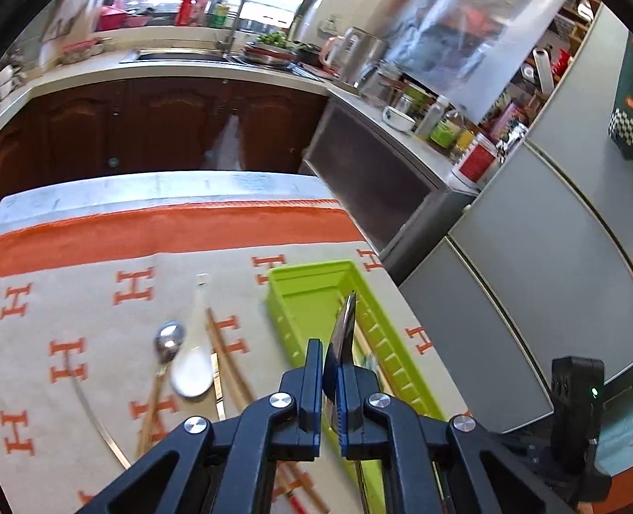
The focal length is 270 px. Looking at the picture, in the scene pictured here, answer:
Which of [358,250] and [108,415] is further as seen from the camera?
[358,250]

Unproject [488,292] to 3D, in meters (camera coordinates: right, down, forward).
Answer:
(0.415, 0.079, 0.561)

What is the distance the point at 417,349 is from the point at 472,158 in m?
0.577

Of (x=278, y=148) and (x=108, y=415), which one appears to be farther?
(x=278, y=148)

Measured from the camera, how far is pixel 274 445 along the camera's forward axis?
0.202ft

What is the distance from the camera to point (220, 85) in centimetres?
72.2

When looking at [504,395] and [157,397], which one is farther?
[504,395]

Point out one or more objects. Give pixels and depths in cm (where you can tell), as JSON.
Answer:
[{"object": "green tray", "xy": [311, 289], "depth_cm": 34.1}, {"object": "metal spoon", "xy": [344, 329]}]

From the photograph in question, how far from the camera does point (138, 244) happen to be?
288 millimetres

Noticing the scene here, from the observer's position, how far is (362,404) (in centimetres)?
7.5

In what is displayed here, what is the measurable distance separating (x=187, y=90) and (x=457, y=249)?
92.2 centimetres

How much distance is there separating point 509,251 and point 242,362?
58.5 cm

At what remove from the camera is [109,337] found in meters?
0.205

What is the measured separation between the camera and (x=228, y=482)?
0.140 feet

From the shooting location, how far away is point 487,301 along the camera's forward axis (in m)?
0.560

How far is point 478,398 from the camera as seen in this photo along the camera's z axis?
0.564 m

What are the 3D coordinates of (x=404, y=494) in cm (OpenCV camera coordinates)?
(1.9, 5.1, 4.0)

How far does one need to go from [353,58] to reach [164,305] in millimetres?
1129
